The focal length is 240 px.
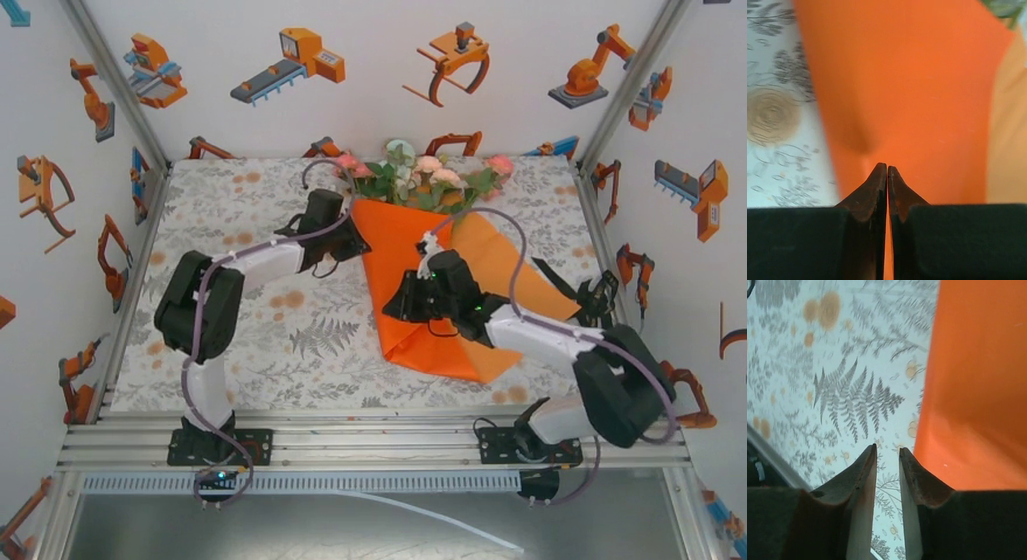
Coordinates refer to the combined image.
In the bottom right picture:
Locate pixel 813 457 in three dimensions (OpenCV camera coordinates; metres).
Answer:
(-0.110, 0.057, 0.359)

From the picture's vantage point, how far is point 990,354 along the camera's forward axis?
16.6 centimetres

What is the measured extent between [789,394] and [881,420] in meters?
0.198

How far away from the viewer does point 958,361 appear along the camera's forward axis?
0.593ft

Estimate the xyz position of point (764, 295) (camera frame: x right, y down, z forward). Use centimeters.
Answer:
(-21.2, -21.6, 41.4)

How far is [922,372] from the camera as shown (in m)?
0.228

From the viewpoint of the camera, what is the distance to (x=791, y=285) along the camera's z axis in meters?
0.359

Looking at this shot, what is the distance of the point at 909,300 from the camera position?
0.229 metres

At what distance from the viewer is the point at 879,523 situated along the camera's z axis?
28.2 centimetres

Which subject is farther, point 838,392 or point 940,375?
point 838,392

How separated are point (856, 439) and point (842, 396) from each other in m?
0.058

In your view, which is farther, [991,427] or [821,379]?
[821,379]

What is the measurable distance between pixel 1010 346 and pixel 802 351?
29.2 cm

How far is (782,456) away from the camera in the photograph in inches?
16.57

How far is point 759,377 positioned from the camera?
454 mm

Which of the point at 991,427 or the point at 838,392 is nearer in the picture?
the point at 991,427

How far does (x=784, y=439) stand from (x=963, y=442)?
328mm
